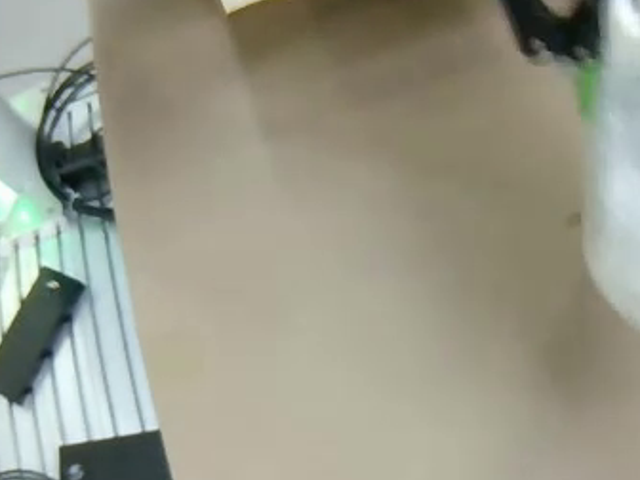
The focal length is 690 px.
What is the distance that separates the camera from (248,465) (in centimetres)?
47.2

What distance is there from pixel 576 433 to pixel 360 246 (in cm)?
21.7

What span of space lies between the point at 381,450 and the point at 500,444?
0.082 metres

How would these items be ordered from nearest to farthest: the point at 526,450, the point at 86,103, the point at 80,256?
the point at 526,450
the point at 80,256
the point at 86,103

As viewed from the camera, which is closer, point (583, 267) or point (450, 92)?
point (583, 267)

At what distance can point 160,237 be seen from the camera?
579 millimetres

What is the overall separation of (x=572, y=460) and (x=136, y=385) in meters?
0.432

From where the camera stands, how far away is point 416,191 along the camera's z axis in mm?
558

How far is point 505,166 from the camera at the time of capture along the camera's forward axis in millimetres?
556

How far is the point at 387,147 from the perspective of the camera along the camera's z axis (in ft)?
1.917

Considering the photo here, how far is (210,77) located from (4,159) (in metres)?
0.285

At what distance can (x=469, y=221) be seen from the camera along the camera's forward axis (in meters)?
0.536

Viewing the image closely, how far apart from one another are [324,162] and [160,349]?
0.673 feet

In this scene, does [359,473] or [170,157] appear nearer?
[359,473]

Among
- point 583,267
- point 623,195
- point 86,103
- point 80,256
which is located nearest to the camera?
point 623,195

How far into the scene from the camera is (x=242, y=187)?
588 millimetres

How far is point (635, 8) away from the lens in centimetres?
13.4

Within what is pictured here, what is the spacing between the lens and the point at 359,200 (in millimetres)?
563

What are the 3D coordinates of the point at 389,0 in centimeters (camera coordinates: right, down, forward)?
(6.5, -24.3, 67.3)

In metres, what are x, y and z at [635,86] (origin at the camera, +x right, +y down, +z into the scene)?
(0.122, -0.063, 0.249)

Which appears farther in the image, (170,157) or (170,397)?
(170,157)

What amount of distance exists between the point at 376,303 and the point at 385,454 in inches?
4.50

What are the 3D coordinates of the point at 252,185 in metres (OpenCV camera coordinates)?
(-0.058, -0.047, 0.588)
